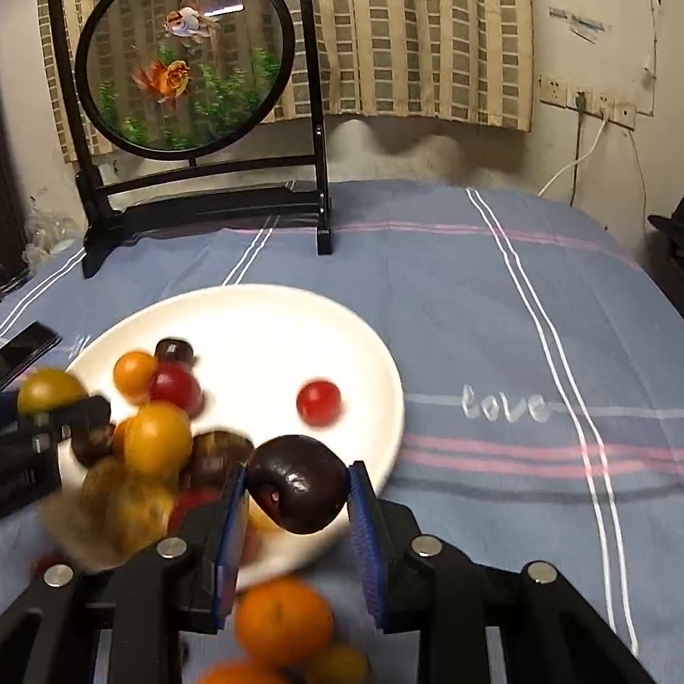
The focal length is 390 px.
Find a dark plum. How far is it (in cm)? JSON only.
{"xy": [299, 484], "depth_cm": 10.5}
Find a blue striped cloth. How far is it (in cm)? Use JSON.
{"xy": [527, 316], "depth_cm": 30.6}
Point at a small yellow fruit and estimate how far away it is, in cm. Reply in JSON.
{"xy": [337, 667], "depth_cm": 13.1}
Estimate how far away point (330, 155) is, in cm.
98.9
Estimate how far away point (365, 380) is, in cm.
25.6
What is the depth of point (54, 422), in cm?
13.5
